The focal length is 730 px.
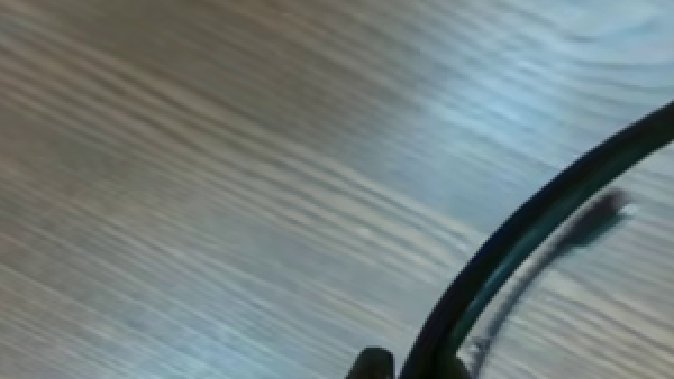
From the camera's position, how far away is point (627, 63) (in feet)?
1.022

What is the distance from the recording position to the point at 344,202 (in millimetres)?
339

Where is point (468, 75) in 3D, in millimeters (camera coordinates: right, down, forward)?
(59, -51, 319)

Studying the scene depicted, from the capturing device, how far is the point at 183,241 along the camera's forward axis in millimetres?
350

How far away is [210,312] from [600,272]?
185 millimetres

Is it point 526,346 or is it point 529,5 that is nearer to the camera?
point 529,5

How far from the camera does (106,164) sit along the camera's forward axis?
34.3cm

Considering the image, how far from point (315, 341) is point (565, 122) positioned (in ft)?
0.513

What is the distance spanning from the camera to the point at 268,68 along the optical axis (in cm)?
32.6

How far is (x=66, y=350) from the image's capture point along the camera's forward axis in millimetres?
369

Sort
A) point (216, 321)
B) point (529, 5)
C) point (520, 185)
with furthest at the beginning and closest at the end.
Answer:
point (216, 321), point (520, 185), point (529, 5)

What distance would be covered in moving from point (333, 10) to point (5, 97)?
0.494 ft

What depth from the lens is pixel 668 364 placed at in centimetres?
34.7

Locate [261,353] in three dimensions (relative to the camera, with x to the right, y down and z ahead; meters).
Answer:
(-0.034, 0.077, 0.361)

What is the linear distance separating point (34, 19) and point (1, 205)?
0.087 meters

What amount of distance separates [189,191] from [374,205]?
3.30 inches

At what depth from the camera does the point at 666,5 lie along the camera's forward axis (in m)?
0.303

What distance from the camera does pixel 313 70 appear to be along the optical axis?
12.76 inches

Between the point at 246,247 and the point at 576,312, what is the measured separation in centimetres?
15.9

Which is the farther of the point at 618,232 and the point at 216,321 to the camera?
the point at 216,321

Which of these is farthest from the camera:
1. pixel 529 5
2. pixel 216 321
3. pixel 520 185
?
pixel 216 321

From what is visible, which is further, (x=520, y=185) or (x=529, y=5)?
(x=520, y=185)

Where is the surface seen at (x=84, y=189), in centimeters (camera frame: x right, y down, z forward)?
(-11.3, -0.1, 34.7)
